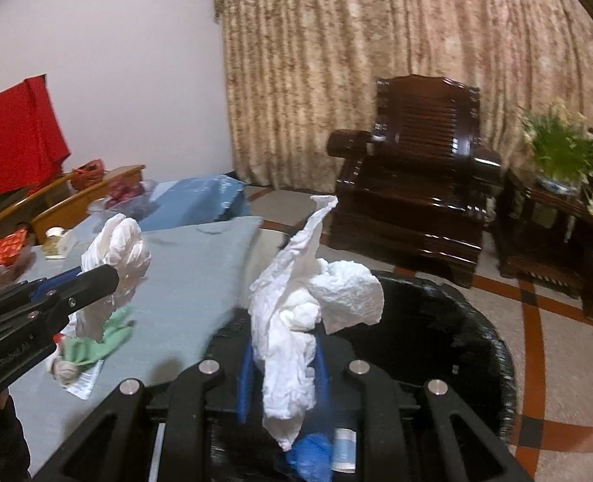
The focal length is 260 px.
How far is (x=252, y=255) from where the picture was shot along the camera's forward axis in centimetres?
47.8

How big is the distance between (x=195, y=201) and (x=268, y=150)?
1.692 metres

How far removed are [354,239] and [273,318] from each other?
1.293 metres

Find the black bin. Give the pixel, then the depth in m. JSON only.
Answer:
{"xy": [452, 317], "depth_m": 0.275}

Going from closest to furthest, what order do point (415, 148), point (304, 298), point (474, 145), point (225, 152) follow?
1. point (304, 298)
2. point (474, 145)
3. point (415, 148)
4. point (225, 152)

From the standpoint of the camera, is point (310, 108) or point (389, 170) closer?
point (389, 170)

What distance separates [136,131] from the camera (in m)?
1.634

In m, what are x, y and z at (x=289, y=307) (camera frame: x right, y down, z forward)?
(-0.003, 0.028, 0.106)

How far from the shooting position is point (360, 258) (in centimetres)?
131.8

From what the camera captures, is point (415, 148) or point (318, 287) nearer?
point (318, 287)

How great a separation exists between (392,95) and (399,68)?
249 millimetres

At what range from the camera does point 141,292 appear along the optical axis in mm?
394

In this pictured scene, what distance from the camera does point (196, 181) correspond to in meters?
1.037

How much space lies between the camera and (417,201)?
3.469 feet

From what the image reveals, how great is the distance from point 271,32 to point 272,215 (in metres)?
1.665

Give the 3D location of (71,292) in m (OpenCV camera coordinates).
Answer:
(-0.116, 0.025, 0.096)

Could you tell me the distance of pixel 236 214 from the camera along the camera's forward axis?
1127mm

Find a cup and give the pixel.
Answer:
(55,240)

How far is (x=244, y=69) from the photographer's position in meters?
2.063
